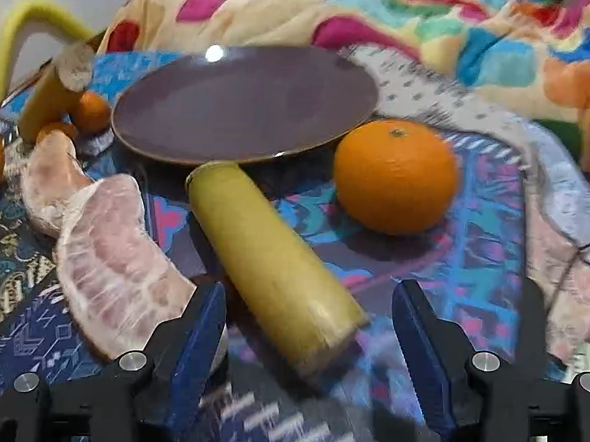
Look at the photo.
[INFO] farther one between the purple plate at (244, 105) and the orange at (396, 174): the purple plate
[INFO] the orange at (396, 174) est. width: 6.0 centimeters
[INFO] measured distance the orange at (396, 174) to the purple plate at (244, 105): 15.3 centimeters
